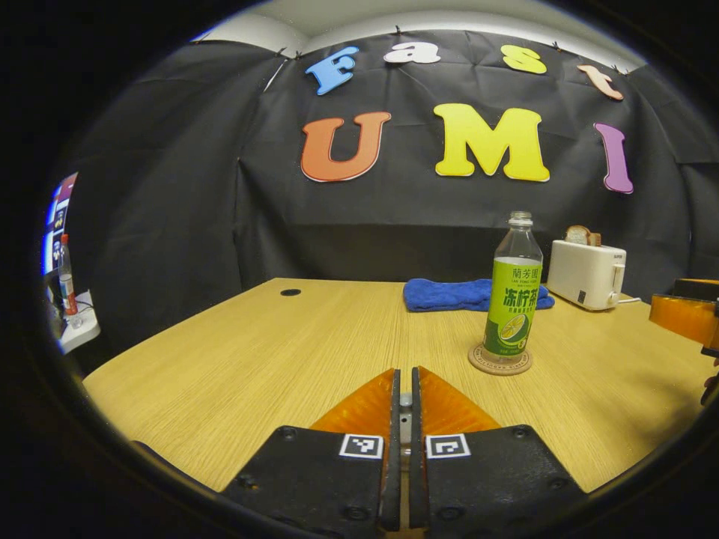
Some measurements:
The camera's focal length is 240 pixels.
Operator: Depth of the wooden table @ (240, 351) from the viewer? Tell me briefly.
Robot: About 30.1 centimeters.
Operator: what's the real distance the coaster @ (499, 362) to point (459, 254)
Tell me briefly.
Robot: approx 41.8 centimeters
